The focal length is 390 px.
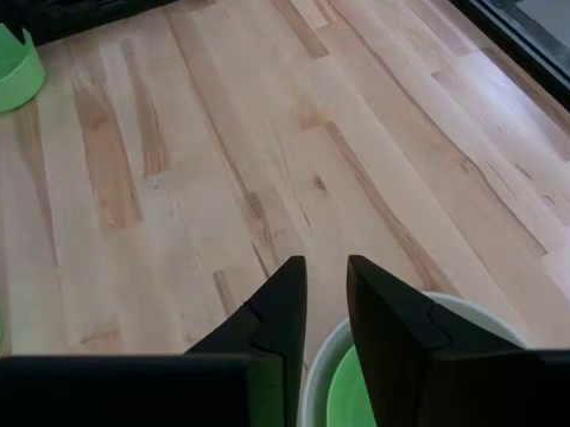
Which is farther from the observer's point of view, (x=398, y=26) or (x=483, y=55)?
(x=398, y=26)

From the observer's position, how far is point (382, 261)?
0.341 meters

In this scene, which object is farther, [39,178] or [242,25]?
[242,25]

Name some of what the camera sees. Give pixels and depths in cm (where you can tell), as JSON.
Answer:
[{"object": "pale grey-white round plastic bowl", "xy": [458, 311]}, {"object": "green bowl", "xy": [348, 397], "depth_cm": 24.5}]

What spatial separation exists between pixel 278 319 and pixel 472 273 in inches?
12.12

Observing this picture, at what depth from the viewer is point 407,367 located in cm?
6.4

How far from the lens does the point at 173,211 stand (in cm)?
38.5

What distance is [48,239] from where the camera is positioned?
1.259ft

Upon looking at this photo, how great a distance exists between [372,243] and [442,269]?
0.064 metres

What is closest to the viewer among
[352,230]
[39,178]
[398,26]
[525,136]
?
[352,230]

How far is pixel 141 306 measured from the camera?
342 millimetres

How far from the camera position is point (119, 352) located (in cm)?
32.4

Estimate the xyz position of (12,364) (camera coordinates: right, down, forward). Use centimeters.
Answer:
(-2.4, 1.3, 3.5)

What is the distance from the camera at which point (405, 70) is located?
0.448m

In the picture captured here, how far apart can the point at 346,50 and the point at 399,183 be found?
201 millimetres

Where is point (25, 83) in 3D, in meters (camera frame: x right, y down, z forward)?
(-0.306, -0.153, 0.460)

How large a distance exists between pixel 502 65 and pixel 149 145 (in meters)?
0.415

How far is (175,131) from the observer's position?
0.436 m
